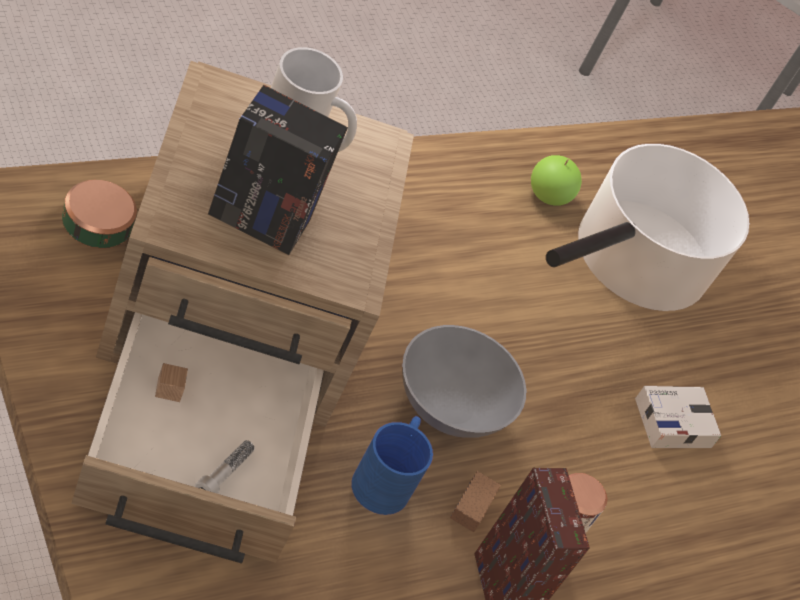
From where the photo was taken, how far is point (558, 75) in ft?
11.674

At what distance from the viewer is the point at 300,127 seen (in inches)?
63.42

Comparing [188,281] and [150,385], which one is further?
[150,385]

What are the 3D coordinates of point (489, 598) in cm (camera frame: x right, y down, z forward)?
(9.8, 32.7, 175.2)

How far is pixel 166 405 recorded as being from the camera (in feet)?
5.800

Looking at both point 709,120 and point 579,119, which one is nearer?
point 709,120

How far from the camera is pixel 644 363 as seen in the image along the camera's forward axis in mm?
2062

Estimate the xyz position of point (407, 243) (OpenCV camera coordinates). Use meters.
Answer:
(0.010, -0.073, 2.065)

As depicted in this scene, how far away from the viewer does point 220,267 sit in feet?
5.460

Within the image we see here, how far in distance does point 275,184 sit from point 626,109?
204.6cm

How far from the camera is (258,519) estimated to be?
163.2 cm

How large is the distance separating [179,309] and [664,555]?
647 millimetres

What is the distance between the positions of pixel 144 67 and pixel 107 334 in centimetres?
149.7

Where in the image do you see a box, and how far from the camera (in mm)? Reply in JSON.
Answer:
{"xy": [276, 169], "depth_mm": 1622}

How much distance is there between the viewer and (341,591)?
171.3cm

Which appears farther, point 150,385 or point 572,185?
point 572,185

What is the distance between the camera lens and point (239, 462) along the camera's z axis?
173.1 centimetres

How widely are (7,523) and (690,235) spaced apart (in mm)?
1122
